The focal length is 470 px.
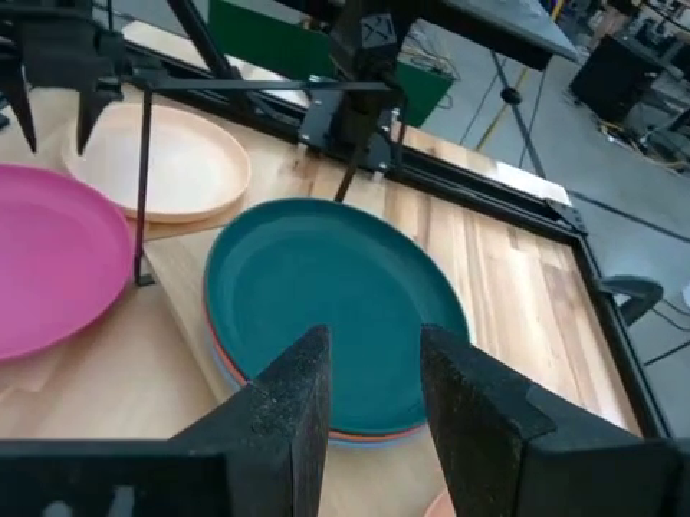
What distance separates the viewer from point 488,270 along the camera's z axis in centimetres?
57.1

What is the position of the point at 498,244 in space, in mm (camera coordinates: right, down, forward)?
(202, -18, 621)

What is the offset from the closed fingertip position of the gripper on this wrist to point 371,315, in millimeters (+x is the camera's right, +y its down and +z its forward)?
(11, 23, 238)

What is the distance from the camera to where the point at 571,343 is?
1.741 feet

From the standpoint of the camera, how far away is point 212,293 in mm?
295

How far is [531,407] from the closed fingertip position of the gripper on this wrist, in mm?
46

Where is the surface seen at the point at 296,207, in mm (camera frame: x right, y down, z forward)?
(-38, -40, 365)

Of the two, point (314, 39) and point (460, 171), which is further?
point (314, 39)

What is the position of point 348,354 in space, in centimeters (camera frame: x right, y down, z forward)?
(0.2, 6.5, 31.9)

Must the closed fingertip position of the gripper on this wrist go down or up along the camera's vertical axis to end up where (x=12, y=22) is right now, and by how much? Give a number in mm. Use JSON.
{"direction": "up", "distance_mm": 186}

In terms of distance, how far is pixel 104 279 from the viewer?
14.42 inches

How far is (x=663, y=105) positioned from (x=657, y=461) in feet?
17.930

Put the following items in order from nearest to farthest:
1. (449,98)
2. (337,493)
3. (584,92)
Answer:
(337,493) → (449,98) → (584,92)

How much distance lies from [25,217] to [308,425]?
0.414 metres

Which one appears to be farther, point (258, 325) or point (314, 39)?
point (314, 39)

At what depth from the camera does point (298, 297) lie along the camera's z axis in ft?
1.091

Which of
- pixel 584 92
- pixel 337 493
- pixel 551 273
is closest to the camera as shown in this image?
pixel 337 493

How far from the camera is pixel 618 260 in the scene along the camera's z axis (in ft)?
8.303

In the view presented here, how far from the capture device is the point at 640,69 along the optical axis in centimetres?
386.6

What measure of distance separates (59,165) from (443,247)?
422mm

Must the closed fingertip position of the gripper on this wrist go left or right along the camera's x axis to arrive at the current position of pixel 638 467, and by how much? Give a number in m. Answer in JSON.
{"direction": "right", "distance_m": 0.017}

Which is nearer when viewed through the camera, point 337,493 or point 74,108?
point 337,493

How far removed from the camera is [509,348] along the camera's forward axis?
490 millimetres

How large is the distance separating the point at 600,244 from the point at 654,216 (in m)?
0.898

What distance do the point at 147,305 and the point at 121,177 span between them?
0.531 feet

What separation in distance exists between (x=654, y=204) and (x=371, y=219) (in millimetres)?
3619

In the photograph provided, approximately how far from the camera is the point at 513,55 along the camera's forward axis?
0.996 metres
